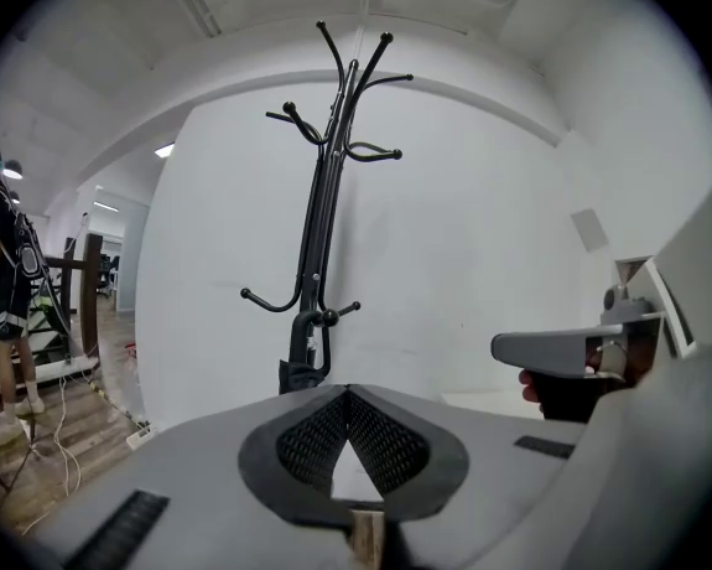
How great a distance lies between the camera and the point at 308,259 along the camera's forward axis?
0.33 metres

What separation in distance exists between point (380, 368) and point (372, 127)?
3.253ft

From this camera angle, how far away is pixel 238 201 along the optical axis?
0.67 m

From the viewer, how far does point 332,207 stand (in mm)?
354

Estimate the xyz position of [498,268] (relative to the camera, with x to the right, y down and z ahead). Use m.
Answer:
(0.564, -0.068, 0.646)

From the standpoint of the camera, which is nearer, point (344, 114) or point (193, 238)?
point (344, 114)

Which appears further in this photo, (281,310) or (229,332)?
(229,332)

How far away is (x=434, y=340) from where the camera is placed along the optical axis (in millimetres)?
632

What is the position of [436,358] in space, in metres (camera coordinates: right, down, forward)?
(0.294, 0.266, 0.627)

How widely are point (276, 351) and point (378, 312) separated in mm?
398

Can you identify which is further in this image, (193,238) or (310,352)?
(193,238)

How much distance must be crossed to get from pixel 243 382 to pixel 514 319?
3.701ft

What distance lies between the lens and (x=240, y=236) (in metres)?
0.66

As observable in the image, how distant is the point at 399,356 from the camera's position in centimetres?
62.9

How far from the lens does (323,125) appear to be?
2.211 ft

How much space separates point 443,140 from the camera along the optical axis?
26.71 inches

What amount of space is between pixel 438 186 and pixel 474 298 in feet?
1.49
